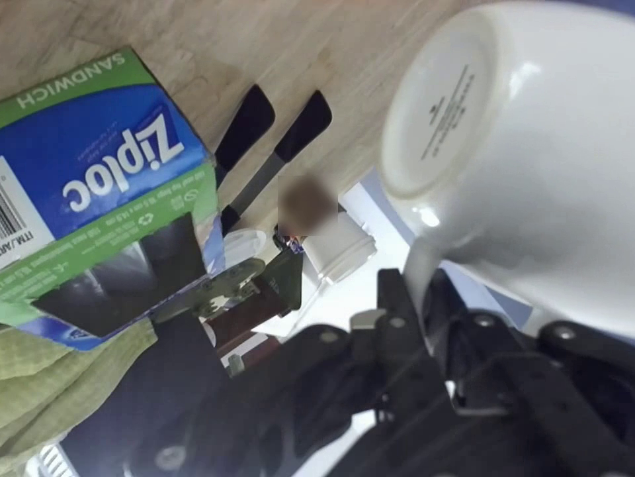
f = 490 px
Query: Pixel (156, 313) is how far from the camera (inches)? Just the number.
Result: 22.0
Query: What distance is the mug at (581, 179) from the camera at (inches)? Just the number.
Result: 4.7
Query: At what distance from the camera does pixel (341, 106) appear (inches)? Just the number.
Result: 19.2
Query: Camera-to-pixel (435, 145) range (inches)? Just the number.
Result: 5.4
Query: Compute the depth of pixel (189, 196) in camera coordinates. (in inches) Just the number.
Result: 9.9
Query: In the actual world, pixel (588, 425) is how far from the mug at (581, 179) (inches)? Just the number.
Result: 2.5
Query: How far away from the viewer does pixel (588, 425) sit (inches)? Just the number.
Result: 3.2
